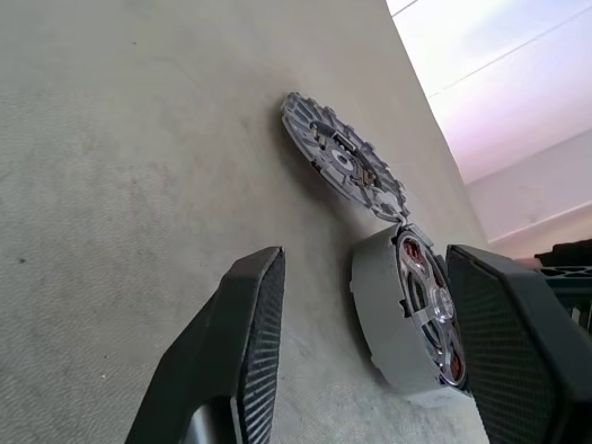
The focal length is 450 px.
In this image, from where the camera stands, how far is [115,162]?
13.5 cm

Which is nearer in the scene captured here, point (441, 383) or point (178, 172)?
point (178, 172)

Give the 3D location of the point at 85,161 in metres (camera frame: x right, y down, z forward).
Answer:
(-0.059, -0.017, 0.126)

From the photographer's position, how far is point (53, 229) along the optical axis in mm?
111

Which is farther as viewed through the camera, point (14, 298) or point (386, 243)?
point (386, 243)

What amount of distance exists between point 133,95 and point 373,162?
0.15m

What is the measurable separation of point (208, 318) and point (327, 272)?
14.0 centimetres

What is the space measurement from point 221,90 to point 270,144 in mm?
34

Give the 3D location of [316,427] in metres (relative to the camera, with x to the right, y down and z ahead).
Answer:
(0.007, 0.074, 0.159)

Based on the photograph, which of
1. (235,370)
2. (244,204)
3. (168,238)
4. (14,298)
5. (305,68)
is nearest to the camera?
(235,370)

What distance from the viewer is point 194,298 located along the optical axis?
13.9cm

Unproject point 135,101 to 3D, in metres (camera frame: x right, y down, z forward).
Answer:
(-0.054, -0.040, 0.151)

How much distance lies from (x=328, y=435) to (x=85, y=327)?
9.9cm

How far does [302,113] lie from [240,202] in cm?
8.0

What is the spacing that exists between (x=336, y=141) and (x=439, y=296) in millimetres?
103

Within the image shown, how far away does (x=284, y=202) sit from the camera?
0.20 m

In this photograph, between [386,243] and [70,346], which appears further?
[386,243]

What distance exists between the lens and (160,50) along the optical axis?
17.4 cm

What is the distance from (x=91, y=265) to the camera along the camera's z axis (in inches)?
4.54

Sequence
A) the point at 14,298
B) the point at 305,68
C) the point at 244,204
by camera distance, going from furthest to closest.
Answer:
the point at 305,68
the point at 244,204
the point at 14,298

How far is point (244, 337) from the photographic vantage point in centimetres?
6.8

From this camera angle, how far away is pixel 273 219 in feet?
0.63

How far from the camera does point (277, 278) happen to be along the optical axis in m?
0.11
